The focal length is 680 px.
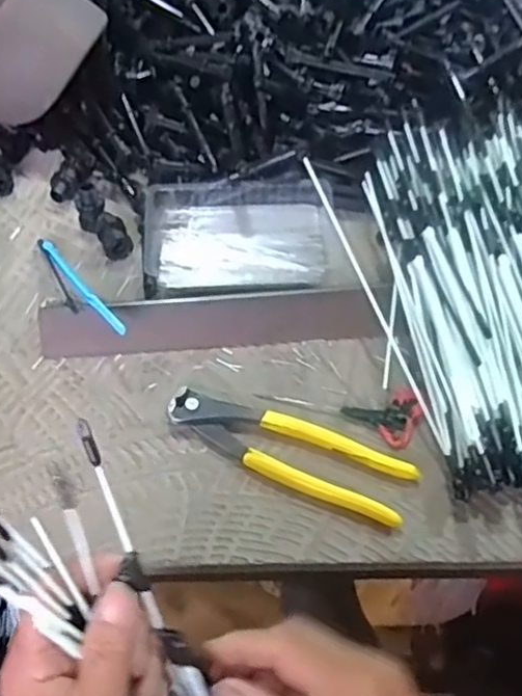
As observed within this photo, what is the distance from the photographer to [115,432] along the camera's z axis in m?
0.449

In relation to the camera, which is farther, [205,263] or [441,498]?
[205,263]

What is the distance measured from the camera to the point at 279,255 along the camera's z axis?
0.548 metres

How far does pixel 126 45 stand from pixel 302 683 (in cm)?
56.5

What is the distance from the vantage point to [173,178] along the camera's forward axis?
1.911 feet

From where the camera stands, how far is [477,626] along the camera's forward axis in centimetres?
108.6

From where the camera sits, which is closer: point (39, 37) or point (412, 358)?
point (412, 358)

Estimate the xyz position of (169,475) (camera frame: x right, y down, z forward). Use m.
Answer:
(-0.060, 0.085, 0.433)

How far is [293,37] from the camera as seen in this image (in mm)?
614

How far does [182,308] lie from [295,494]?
157 mm

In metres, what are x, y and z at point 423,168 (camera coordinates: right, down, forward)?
(0.120, -0.129, 0.543)

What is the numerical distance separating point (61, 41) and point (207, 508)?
15.11 inches

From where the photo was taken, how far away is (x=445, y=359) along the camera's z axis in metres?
0.463

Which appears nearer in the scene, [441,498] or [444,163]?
[441,498]

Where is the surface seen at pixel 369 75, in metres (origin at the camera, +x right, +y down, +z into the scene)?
(0.090, -0.225, 0.626)

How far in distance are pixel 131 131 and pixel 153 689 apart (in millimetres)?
463

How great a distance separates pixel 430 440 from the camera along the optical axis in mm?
454

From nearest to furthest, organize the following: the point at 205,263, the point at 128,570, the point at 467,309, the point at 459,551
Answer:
1. the point at 128,570
2. the point at 459,551
3. the point at 467,309
4. the point at 205,263

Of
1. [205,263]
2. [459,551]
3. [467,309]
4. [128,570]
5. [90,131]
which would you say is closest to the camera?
[128,570]

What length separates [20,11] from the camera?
21.69 inches

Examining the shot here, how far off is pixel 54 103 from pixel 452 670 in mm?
1004

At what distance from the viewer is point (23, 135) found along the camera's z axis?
2.034ft

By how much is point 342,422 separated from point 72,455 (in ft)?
0.604
